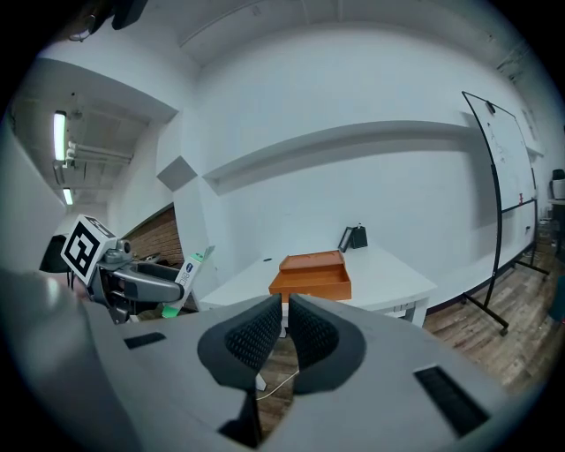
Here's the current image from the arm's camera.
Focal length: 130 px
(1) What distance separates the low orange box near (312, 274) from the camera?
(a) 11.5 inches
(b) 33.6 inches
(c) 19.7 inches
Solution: c
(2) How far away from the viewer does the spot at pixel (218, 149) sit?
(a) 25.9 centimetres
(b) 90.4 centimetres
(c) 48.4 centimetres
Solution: b
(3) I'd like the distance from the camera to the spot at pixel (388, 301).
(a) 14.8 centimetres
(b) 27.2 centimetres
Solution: b
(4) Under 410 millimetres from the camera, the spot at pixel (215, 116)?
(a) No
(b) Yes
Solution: a
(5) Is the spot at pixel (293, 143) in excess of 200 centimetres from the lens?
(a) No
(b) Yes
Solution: a
